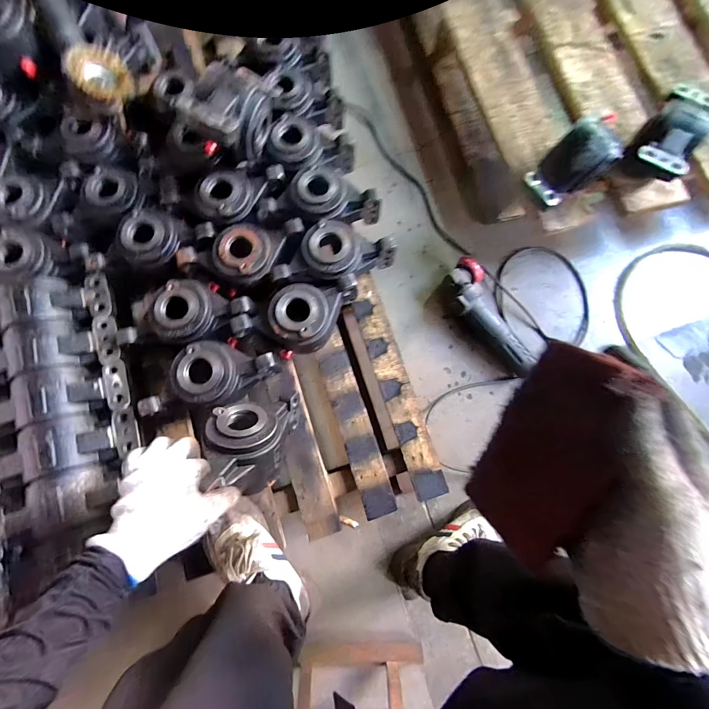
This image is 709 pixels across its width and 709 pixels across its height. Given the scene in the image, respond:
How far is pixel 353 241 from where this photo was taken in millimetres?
593

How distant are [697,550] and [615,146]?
657mm

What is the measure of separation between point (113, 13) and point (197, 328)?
77.8 centimetres

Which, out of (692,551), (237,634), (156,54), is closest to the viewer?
(692,551)

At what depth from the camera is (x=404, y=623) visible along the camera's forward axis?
635 millimetres

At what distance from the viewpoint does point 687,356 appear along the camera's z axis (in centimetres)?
67.8

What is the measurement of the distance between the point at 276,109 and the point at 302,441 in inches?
23.86

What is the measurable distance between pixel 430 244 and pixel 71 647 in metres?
0.83

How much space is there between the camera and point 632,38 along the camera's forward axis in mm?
740

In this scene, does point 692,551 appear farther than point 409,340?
No

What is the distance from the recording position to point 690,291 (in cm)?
71.3

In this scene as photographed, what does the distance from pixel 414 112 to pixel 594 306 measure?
0.64 meters

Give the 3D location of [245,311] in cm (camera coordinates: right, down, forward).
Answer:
(-18.5, -7.4, 57.5)

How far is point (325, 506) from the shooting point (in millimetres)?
585

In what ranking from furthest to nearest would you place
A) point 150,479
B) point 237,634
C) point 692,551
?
point 150,479 > point 237,634 > point 692,551

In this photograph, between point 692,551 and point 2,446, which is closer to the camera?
point 692,551

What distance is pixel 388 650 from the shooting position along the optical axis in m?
0.62

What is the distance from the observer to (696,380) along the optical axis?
0.68m

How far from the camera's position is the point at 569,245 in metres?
0.74

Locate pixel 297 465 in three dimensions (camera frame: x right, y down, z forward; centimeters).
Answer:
(-10.2, 19.9, 60.4)

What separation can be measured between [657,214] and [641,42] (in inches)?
15.76

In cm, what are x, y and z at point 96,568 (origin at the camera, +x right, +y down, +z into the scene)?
(-22.8, 18.9, 29.9)

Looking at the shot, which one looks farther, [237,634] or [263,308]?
[263,308]
